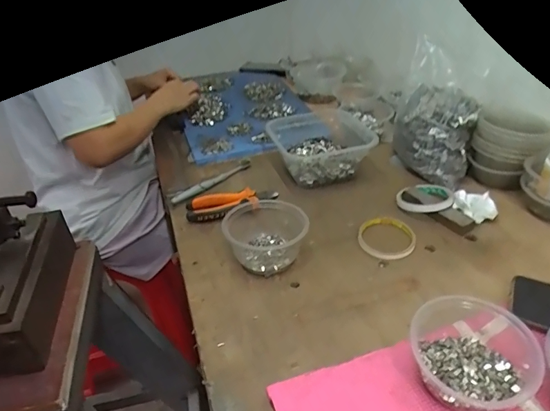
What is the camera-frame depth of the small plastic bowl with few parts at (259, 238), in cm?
58.1
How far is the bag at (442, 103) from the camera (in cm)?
71.9
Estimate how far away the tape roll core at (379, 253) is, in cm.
61.0
